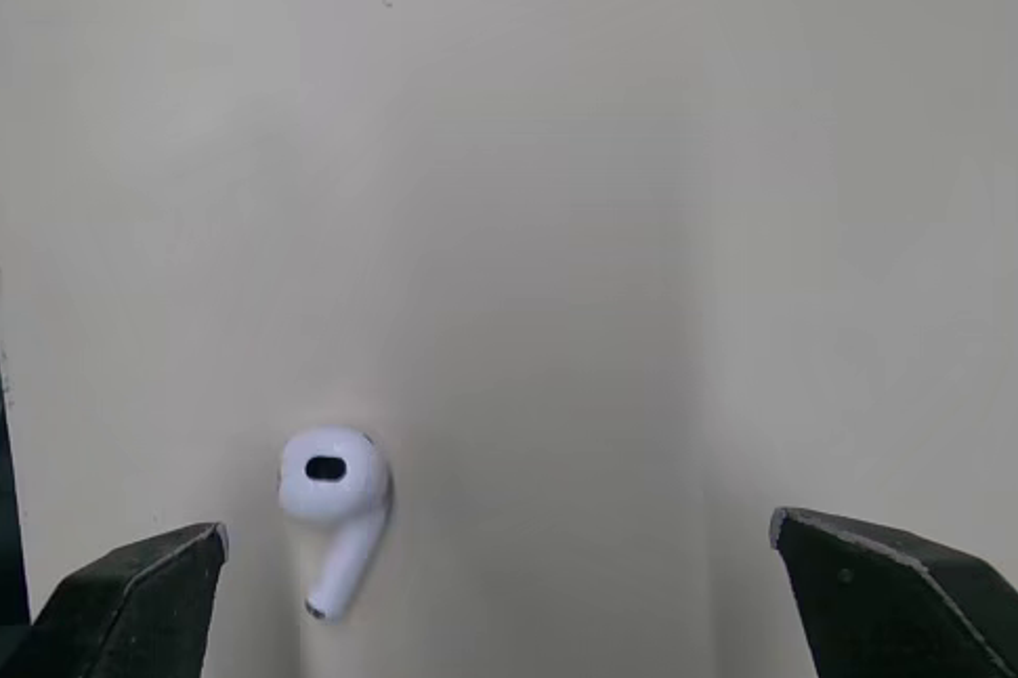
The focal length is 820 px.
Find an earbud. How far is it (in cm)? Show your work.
Position in the image: (334, 469)
Opposite edges: (334, 427), (334, 618)
Span in the image = 618 - 427 = 191 px
Physical span ≈ 3.1 cm
Distance from the camera = focal length * physical span / span in the image = 820 * 3.1 / 191 = 13.3 cm
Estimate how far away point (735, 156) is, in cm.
13.2
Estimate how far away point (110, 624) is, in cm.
7.0
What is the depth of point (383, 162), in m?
0.13
